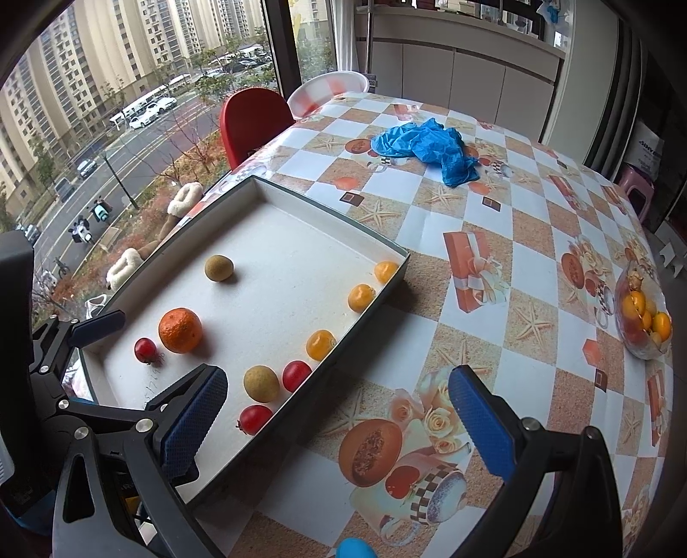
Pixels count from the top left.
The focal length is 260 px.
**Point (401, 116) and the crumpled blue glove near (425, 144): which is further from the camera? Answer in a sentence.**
Between point (401, 116) and the crumpled blue glove near (425, 144), the greater distance from the camera belongs to point (401, 116).

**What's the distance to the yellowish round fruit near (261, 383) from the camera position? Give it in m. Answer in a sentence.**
The yellowish round fruit near (261, 383) sits 0.169 m from the camera.

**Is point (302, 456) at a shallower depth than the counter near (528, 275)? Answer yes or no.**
yes

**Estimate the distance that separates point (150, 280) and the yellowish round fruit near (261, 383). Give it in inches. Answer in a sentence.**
The vector from point (150, 280) to the yellowish round fruit near (261, 383) has a length of 7.2 in.

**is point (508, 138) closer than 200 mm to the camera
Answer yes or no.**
no

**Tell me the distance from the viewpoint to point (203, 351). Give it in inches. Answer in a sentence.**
The estimated depth of point (203, 351) from the camera is 8.0 in.

